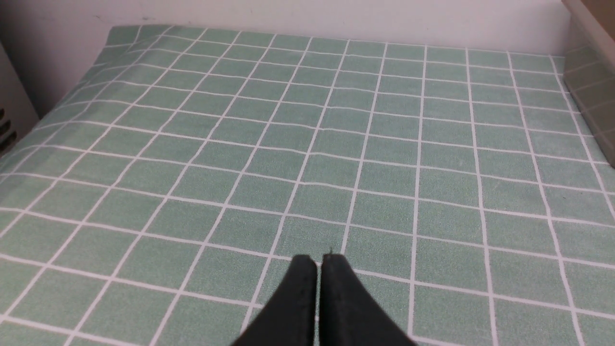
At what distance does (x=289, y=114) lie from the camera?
0.404 meters

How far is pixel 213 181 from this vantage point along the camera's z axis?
13.02 inches

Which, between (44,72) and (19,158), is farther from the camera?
(44,72)

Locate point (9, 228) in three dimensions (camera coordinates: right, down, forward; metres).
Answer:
(-0.199, 0.034, 0.289)

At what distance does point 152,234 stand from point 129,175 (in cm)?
6.6

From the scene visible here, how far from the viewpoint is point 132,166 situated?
1.118 feet

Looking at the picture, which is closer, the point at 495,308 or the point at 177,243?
the point at 495,308

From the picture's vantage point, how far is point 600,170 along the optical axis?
0.353 m

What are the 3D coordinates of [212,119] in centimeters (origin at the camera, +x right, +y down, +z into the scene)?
(-8.8, -5.3, 39.3)

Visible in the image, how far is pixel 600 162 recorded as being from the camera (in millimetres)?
360

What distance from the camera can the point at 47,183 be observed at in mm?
323

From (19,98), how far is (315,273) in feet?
2.022

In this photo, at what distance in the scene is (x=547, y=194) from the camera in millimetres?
330

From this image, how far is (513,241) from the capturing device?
294 mm

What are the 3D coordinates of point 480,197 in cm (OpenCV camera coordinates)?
(12.8, 1.4, 32.6)

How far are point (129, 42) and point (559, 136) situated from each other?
471mm

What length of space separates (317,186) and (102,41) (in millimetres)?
428

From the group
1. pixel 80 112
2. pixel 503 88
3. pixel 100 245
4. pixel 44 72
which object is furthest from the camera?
pixel 44 72

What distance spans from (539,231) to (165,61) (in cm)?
39.5

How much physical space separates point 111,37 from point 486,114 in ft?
1.459

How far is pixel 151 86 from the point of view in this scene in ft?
1.425

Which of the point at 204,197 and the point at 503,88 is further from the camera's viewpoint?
the point at 503,88

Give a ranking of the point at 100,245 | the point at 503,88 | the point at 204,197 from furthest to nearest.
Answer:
the point at 503,88
the point at 204,197
the point at 100,245
